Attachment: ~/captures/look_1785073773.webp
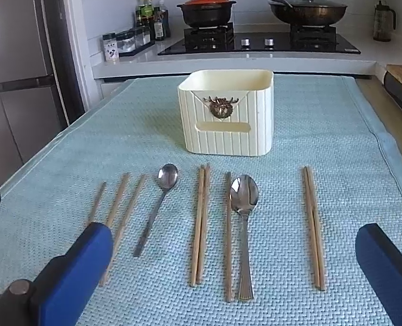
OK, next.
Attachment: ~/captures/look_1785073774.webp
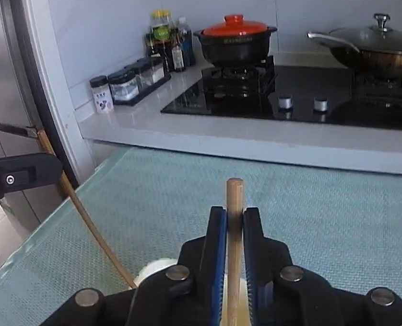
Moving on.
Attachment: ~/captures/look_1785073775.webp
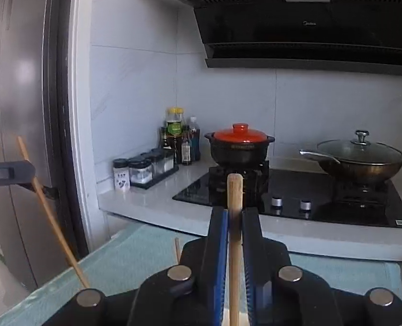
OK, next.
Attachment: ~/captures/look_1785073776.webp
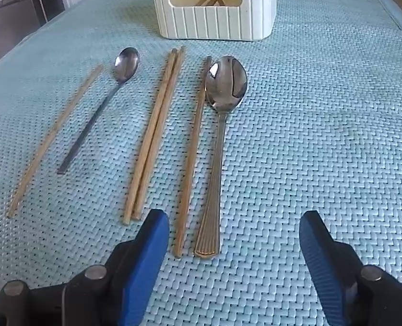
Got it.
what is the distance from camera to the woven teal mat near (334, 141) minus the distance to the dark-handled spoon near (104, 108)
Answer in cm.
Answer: approximately -6.6 cm
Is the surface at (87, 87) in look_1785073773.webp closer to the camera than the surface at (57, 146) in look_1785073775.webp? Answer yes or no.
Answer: no
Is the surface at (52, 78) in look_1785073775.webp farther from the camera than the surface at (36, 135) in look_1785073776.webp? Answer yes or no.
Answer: yes
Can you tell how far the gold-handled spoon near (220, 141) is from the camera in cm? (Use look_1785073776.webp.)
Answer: approximately 23.5 cm
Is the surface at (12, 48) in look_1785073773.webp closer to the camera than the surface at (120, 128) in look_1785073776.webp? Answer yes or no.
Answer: no
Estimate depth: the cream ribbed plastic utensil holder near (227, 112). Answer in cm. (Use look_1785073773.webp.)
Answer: approximately 48.2 cm
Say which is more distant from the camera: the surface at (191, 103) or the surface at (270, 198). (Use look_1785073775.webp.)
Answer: the surface at (191, 103)
